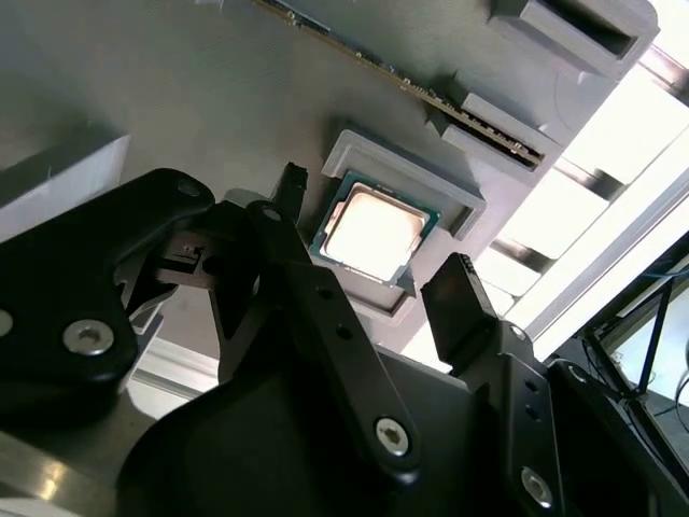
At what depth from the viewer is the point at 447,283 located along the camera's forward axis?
0.15 meters

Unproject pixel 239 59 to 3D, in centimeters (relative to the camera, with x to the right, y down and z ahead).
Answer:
(-3.4, -6.4, 13.9)

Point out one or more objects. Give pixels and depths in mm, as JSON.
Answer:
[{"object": "long memory stick", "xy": [431, 97], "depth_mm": 121}]

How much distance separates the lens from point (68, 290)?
2.62 inches

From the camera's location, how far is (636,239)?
177 mm

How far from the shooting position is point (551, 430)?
83mm

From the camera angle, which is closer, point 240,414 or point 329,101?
point 240,414

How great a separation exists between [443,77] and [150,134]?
10.4 cm

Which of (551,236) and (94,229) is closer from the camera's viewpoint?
(94,229)

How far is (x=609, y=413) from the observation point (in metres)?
0.10

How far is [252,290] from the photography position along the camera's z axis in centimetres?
10.4

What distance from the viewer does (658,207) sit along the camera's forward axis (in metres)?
0.17

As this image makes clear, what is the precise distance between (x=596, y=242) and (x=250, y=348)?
0.507ft

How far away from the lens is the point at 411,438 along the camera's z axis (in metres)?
0.07

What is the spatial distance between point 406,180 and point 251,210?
0.06 metres

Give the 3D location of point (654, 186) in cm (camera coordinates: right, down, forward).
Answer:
(12.1, -2.7, 16.5)

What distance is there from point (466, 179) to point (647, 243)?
0.09 m

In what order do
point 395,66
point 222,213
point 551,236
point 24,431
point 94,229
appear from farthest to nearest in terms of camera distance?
point 551,236
point 395,66
point 222,213
point 94,229
point 24,431
